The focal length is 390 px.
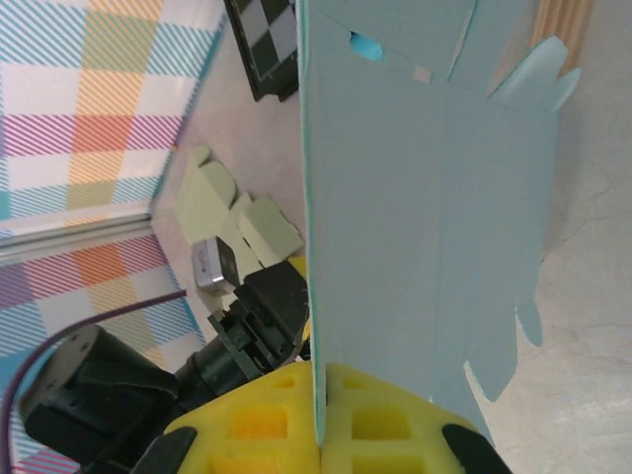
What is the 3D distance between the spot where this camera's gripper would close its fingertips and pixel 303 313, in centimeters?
16.9

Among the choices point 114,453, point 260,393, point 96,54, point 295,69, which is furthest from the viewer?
point 96,54

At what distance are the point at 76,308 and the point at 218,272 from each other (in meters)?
0.62

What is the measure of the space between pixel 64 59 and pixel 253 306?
45.7 centimetres

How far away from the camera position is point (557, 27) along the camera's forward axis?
0.26 m

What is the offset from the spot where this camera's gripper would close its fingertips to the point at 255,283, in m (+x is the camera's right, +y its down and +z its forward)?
(-0.041, -0.003, 0.181)

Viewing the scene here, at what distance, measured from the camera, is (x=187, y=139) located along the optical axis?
689mm

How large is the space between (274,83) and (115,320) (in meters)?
0.62

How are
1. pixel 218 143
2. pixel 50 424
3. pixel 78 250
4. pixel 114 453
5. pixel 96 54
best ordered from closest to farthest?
pixel 50 424, pixel 114 453, pixel 96 54, pixel 218 143, pixel 78 250

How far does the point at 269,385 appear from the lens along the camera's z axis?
7.9 cm

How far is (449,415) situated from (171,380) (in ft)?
0.83

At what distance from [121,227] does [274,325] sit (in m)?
0.75

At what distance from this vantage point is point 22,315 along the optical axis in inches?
28.49

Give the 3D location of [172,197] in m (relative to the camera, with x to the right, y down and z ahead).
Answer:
(-0.281, -0.082, 0.783)

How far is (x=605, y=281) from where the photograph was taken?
0.946ft

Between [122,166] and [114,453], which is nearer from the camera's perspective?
[114,453]

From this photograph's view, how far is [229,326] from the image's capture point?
27.6 centimetres

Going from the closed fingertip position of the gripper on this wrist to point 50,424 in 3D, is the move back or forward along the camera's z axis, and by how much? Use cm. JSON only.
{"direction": "forward", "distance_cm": 13.5}

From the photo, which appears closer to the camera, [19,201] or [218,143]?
[218,143]

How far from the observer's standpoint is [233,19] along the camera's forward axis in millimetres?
461

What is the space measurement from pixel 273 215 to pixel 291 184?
0.181 ft

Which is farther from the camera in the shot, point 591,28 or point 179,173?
point 179,173

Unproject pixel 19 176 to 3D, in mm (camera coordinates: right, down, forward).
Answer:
(-481, -102, 632)

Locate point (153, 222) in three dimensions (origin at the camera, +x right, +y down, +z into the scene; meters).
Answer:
(-0.360, -0.036, 0.882)

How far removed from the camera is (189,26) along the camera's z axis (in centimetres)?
54.5

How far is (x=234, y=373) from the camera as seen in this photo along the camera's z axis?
0.28 metres

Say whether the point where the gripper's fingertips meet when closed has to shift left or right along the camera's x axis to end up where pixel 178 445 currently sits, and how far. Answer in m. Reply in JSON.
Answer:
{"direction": "left", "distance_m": 0.022}
